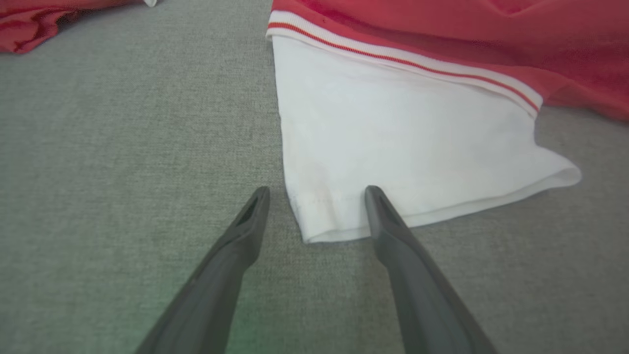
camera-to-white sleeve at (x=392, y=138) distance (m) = 0.123
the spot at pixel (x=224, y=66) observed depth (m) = 0.140
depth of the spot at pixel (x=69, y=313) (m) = 0.078
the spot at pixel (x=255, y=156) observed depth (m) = 0.112
